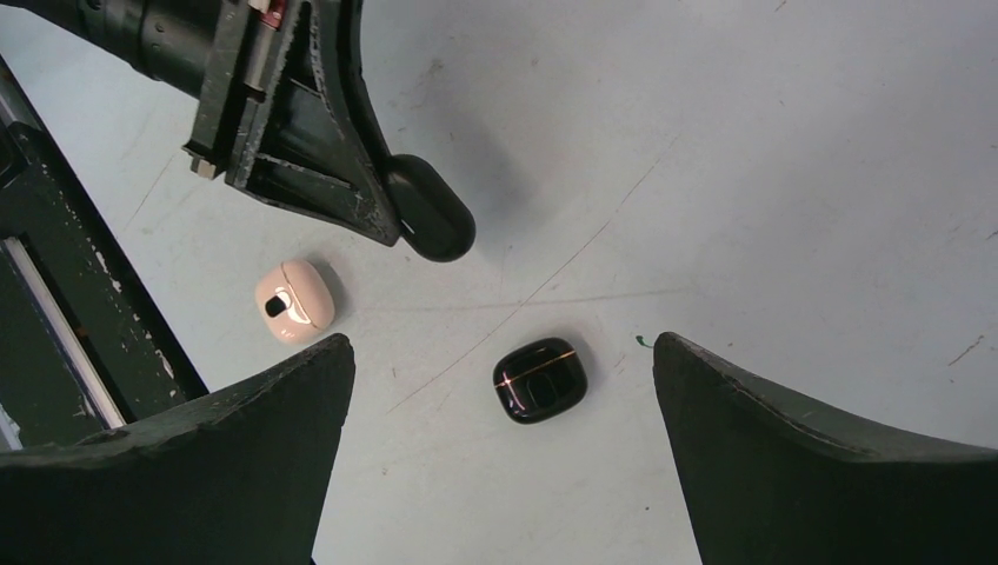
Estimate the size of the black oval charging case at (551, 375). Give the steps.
True size ≈ 5.2 cm
Endpoints: (499, 397), (580, 364)
Size in the image = √((580 - 499)² + (397 - 364)²) = 87 px
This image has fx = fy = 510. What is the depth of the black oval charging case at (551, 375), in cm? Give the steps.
Distance from the camera = focal length × true size / size in the image = 510 × 5.2 / 87 = 30.5 cm
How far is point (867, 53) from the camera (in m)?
0.32
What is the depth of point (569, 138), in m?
0.34
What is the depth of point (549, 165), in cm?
33.9
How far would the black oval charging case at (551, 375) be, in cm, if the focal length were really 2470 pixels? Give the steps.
Distance from the camera = focal length × true size / size in the image = 2470 × 5.2 / 87 = 147.6 cm
